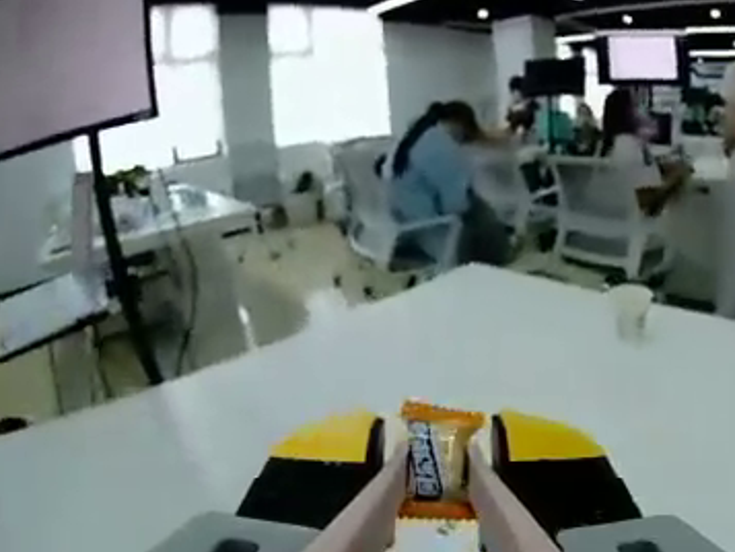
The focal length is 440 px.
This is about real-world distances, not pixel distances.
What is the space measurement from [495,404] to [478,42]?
20.894 ft

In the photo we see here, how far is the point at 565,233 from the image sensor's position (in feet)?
6.564

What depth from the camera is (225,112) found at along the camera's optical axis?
4.386 meters

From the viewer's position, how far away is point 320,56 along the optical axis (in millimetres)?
4766

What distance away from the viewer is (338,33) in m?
4.799

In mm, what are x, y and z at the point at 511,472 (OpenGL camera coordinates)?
(27, -40, -77)

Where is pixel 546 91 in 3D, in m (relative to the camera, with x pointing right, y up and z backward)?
(1.478, 1.531, -3.188)

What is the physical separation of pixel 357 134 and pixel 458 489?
213.61 inches

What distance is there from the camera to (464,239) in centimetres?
201.4

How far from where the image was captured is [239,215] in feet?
6.856

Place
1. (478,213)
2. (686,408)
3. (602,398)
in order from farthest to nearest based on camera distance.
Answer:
(478,213) > (602,398) > (686,408)

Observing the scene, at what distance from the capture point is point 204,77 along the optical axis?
417.5 cm

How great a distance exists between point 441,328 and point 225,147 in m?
4.339

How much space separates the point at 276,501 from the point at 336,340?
698 mm

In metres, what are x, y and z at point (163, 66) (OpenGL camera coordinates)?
(-2.269, 2.091, -3.908)

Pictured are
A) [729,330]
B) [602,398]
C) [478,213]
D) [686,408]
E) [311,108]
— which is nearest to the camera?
[686,408]

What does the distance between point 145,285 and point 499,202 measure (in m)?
2.643

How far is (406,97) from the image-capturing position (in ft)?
17.631

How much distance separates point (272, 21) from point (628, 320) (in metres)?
5.047

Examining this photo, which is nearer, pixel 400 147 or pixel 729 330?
pixel 729 330

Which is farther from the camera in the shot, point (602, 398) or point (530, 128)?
point (530, 128)

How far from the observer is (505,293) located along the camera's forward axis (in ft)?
2.806

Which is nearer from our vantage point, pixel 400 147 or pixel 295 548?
pixel 295 548
